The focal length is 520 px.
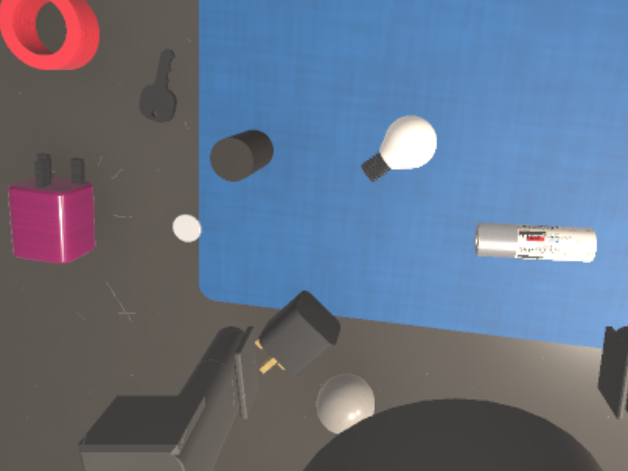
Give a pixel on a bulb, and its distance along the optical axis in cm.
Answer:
(403,146), 28.9 cm

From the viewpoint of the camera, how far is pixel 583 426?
353 mm

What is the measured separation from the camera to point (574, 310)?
1.075ft

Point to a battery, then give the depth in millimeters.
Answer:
(535,241), 299 millimeters

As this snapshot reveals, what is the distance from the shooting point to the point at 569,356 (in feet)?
1.112

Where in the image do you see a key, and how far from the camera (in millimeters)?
(159, 92), 336 millimeters

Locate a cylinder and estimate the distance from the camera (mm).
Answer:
[241, 154], 296 mm

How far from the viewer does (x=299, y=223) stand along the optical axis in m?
0.346

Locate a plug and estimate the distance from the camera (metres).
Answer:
(299, 334), 0.332 metres

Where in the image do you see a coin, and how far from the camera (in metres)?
(187, 227), 0.360 metres

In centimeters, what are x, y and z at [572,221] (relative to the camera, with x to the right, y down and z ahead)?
(16.4, -0.9, 31.1)

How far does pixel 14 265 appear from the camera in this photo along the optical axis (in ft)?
1.304

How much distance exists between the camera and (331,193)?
336 millimetres

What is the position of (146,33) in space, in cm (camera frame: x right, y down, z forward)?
(-9.8, -12.2, 33.0)

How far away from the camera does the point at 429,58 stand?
300mm

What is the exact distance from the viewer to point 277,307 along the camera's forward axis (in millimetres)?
368
